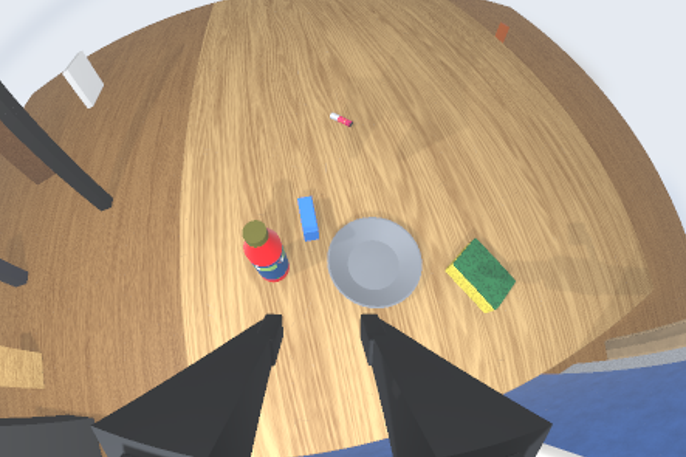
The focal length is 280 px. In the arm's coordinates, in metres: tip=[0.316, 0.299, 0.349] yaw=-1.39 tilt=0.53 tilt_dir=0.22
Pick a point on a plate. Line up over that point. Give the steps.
Plate: pixel (373, 262)
Going straight down, the gripper lands at: (325, 346)
Error right in the image: about 0.077 m
Error up in the image: about 0.128 m
Image right, in the arm's axes = (cos(yaw), sin(yaw)) = (cos(-1.39), sin(-1.39)) = (0.180, -0.984)
Image up, in the arm's axes = (-sin(yaw), cos(yaw)) = (0.984, 0.180)
Move = error right * image right + error up * image up = 0.077 * (0.180, -0.984) + 0.128 * (0.984, 0.180) = (0.140, -0.053) m
New position = tip + move = (0.316, 0.299) + (0.140, -0.053) = (0.456, 0.246) m
Distance to move = sqrt(0.140^2 + (-0.053)^2) = 0.150 m
Lined up already (within 0.02 m)? 0.150 >= 0.02, so no
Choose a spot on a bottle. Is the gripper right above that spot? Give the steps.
Bottle: pixel (265, 251)
Going straight down, the gripper lands at: (325, 346)
Error right in the image: about -0.073 m
Error up in the image: about 0.108 m
Image right, in the arm's axes = (cos(yaw), sin(yaw)) = (cos(-1.39), sin(-1.39)) = (0.180, -0.984)
Image up, in the arm's axes = (-sin(yaw), cos(yaw)) = (0.984, 0.180)
Move = error right * image right + error up * image up = -0.073 * (0.180, -0.984) + 0.108 * (0.984, 0.180) = (0.093, 0.091) m
New position = tip + move = (0.316, 0.299) + (0.093, 0.091) = (0.409, 0.390) m
Distance to move = sqrt(0.093^2 + 0.091^2) = 0.130 m
Lined up (within 0.02 m)? 0.130 >= 0.02, so no
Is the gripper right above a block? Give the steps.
Block: pixel (308, 219)
Going straight down, the gripper lands at: (325, 346)
Error right in the image: about -0.025 m
Error up in the image: about 0.190 m
Image right, in the arm's axes = (cos(yaw), sin(yaw)) = (cos(-1.39), sin(-1.39)) = (0.180, -0.984)
Image up, in the arm's axes = (-sin(yaw), cos(yaw)) = (0.984, 0.180)
Move = error right * image right + error up * image up = -0.025 * (0.180, -0.984) + 0.190 * (0.984, 0.180) = (0.182, 0.059) m
New position = tip + move = (0.316, 0.299) + (0.182, 0.059) = (0.498, 0.358) m
Distance to move = sqrt(0.182^2 + 0.059^2) = 0.191 m
Lined up (within 0.02 m)? 0.191 >= 0.02, so no
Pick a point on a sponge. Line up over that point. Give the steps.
Sponge: pixel (480, 276)
Going straight down, the gripper lands at: (325, 346)
Error right in the image: about 0.244 m
Error up in the image: about 0.091 m
Image right, in the arm's axes = (cos(yaw), sin(yaw)) = (cos(-1.39), sin(-1.39)) = (0.180, -0.984)
Image up, in the arm's axes = (-sin(yaw), cos(yaw)) = (0.984, 0.180)
Move = error right * image right + error up * image up = 0.244 * (0.180, -0.984) + 0.091 * (0.984, 0.180) = (0.133, -0.224) m
New position = tip + move = (0.316, 0.299) + (0.133, -0.224) = (0.449, 0.075) m
Distance to move = sqrt(0.133^2 + (-0.224)^2) = 0.261 m
Lined up already (within 0.02 m)? 0.261 >= 0.02, so no
